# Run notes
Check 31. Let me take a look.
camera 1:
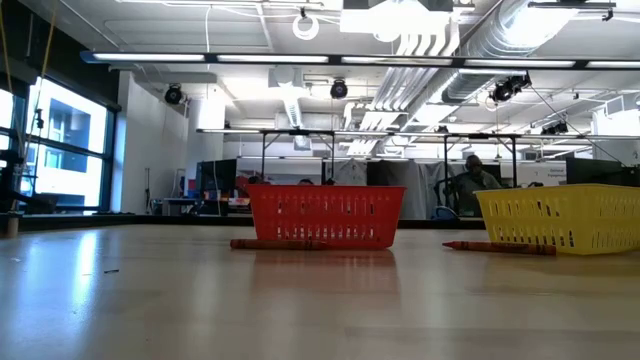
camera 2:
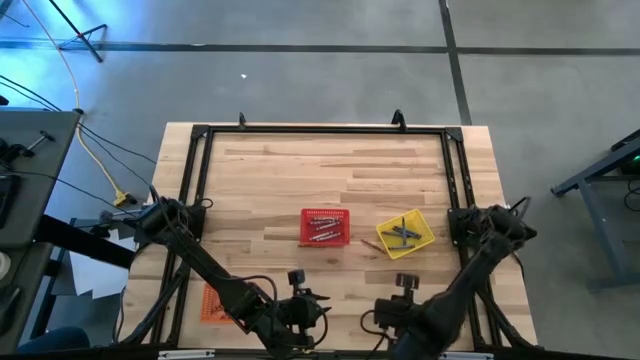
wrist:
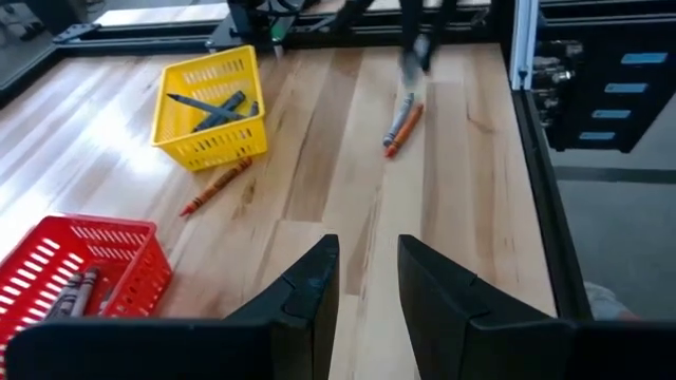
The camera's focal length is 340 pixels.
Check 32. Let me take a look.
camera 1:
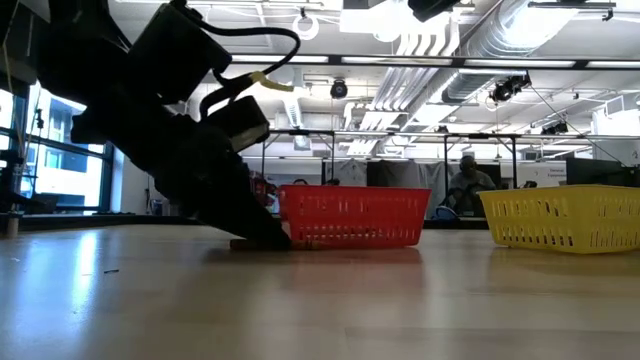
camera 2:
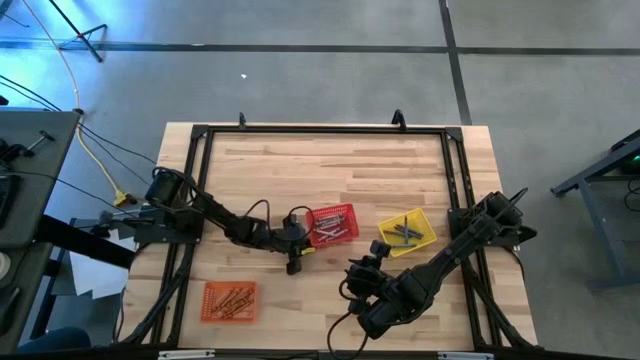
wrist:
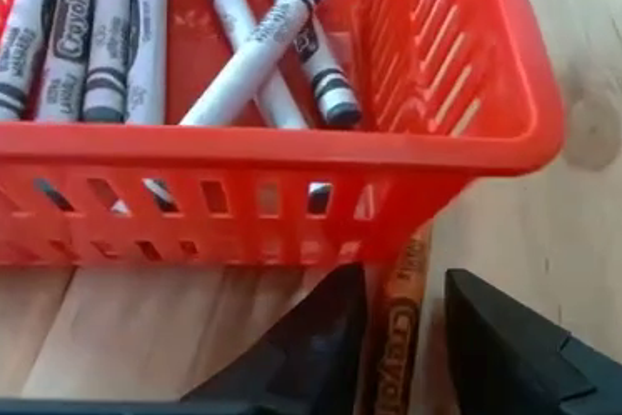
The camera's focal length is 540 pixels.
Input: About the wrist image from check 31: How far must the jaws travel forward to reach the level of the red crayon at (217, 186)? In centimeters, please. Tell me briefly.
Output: I'd say 23.6 cm.
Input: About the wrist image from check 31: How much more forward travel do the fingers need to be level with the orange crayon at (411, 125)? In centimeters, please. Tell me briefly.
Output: 27.7 cm along the approach axis.
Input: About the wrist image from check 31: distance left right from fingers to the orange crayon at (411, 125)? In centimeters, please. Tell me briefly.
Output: Approximately 6.6 cm to the right.
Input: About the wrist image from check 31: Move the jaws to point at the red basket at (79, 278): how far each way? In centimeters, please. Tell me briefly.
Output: It needs 23.9 cm to the left and 11.7 cm down.
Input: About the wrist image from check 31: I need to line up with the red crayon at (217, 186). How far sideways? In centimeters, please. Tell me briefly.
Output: Around 13.8 cm to the left.
